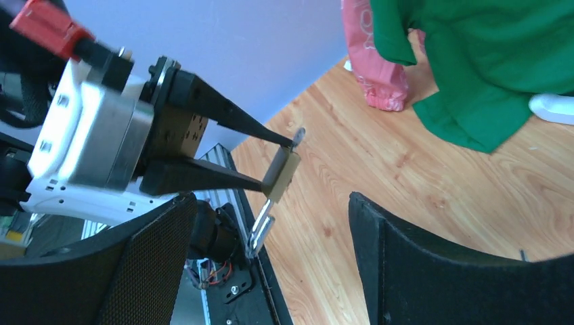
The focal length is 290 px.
### The spot at column 386, row 164: more than 30 cm from the lens or not? (yes/no)
yes

### Is the gap between the camera and the spot at column 334, row 120 smaller than 100 cm? (yes/no)
yes

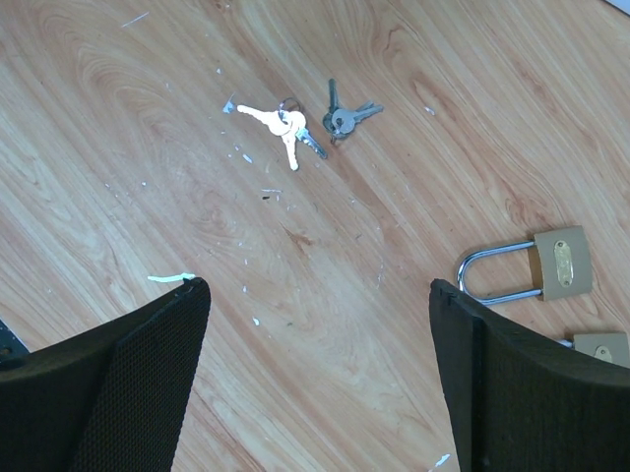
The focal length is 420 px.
### The spot at column 372, row 355: more than 60 cm from the lens or not? (yes/no)
no

### Is the gap between the camera and the spot at column 28, row 85 smaller than 17 cm? (yes/no)
no

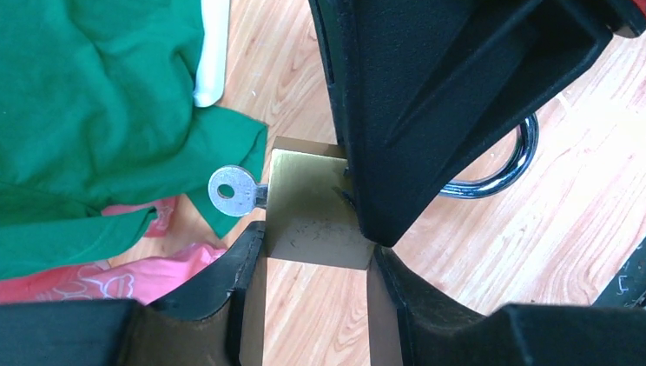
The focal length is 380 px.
### The spot at column 469, row 81: more than 5 cm from the lens or not? (yes/no)
yes

### Is the gap between the camera and the spot at column 369, row 144 smaller than 20 cm? (yes/no)
yes

